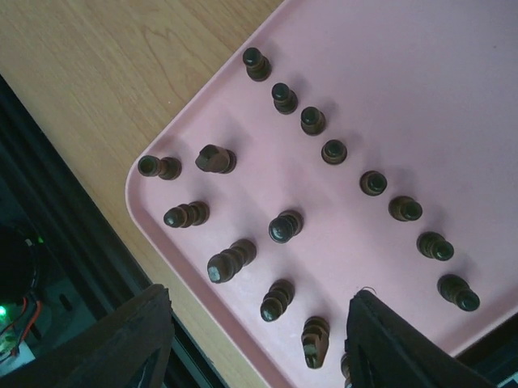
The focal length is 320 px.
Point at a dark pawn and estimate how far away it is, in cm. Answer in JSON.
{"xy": [454, 288], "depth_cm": 17.2}
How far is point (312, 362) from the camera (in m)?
0.170
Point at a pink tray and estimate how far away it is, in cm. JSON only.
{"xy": [410, 78], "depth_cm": 19.0}
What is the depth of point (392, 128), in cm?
19.3
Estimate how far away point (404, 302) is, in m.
0.192
